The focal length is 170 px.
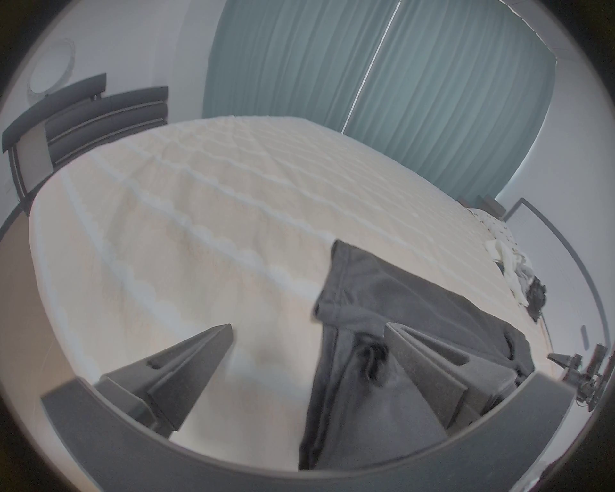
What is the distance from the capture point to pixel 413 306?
0.511 ft

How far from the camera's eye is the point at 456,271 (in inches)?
10.11

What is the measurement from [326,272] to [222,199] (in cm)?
14.8

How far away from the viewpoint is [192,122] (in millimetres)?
369

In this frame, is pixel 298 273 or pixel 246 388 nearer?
pixel 246 388

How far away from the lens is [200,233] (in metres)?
0.143

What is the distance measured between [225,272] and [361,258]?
0.454 ft

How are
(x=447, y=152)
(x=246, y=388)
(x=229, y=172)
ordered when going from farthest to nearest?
(x=447, y=152) > (x=229, y=172) > (x=246, y=388)

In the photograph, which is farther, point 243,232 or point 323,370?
point 243,232

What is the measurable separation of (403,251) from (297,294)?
18.7 centimetres

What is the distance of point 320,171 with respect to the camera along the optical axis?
1.101 feet

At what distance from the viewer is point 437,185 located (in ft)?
4.370

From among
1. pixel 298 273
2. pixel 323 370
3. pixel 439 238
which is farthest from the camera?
pixel 439 238

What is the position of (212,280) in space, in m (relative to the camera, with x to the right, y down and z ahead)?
(-0.073, 0.026, 0.119)

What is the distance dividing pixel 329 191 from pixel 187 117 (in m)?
2.516

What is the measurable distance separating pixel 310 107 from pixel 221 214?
1.678 meters

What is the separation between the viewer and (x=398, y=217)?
0.309 meters

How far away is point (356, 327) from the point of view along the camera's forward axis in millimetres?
124

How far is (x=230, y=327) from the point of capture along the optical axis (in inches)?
3.69

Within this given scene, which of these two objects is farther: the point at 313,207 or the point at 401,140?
the point at 401,140

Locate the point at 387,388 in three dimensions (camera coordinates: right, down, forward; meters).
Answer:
(0.060, 0.105, 0.092)

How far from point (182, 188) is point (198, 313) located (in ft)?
0.532

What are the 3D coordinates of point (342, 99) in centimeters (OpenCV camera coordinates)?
(31.9, -128.9, 114.6)
